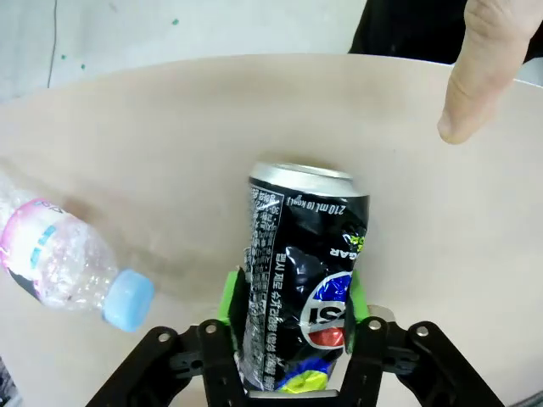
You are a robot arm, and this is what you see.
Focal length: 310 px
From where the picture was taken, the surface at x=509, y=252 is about 157 mm away.
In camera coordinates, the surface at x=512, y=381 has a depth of 181 mm.
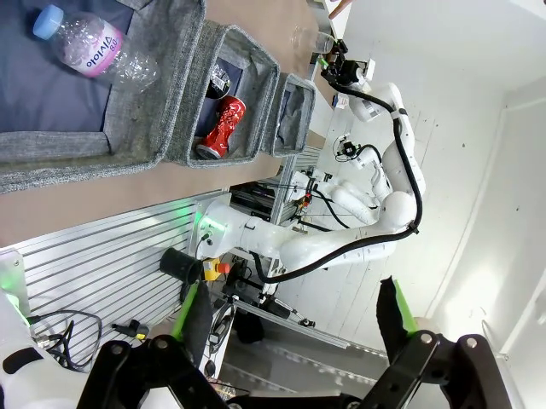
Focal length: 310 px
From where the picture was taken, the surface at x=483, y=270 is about 2532 mm away.
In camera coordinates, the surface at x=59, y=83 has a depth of 248 mm.
